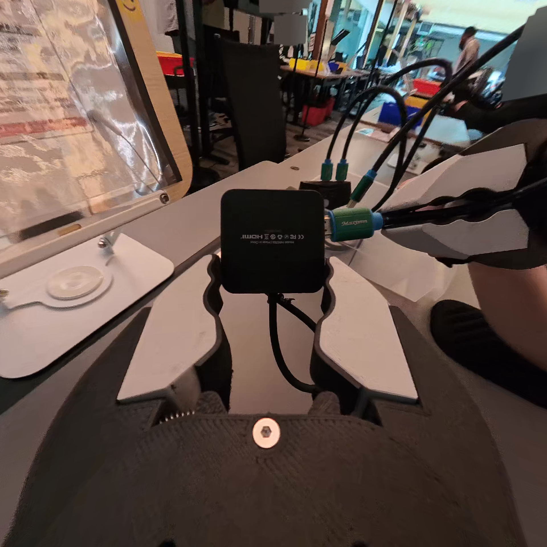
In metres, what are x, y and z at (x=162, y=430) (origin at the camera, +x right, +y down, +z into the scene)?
(-0.024, 0.034, 0.050)

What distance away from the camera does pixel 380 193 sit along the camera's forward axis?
632 mm

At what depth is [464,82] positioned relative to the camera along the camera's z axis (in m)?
2.170

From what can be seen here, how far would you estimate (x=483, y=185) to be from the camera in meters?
0.142

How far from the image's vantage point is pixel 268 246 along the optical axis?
0.130 metres

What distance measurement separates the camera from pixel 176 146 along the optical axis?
0.292 metres

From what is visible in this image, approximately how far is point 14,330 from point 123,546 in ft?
1.208

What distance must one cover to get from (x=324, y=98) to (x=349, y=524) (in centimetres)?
529.5

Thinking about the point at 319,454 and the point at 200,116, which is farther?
the point at 200,116

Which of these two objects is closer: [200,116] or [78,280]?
[78,280]

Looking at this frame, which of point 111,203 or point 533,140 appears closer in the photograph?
point 533,140

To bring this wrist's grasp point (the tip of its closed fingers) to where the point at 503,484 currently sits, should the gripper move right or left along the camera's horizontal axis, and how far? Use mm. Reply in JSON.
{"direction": "right", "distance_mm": 46}

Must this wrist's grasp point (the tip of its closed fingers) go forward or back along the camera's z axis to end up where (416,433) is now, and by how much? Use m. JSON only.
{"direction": "back", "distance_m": 0.091}

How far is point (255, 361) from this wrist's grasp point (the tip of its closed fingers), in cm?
19.4

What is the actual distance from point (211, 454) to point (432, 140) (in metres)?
1.971

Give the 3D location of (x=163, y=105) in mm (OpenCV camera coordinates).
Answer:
(-129, -198, 271)

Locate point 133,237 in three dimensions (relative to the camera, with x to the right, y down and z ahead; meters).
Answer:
(-0.256, -0.065, 0.419)

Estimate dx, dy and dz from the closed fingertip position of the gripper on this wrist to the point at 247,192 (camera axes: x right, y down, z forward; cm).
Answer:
(-1.4, -3.6, -1.4)

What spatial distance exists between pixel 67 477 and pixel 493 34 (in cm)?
707.3

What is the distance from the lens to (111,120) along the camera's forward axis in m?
0.228

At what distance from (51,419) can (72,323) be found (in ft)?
0.357

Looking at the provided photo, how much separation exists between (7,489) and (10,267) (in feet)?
0.597

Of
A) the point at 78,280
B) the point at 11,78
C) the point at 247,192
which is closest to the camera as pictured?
the point at 247,192

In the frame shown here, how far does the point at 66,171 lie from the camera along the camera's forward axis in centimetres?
20.5

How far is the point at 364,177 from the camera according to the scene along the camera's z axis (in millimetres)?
234

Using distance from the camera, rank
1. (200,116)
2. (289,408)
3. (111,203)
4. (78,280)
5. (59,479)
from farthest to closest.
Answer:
1. (200,116)
2. (78,280)
3. (289,408)
4. (111,203)
5. (59,479)

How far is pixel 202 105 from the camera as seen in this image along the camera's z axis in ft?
7.128
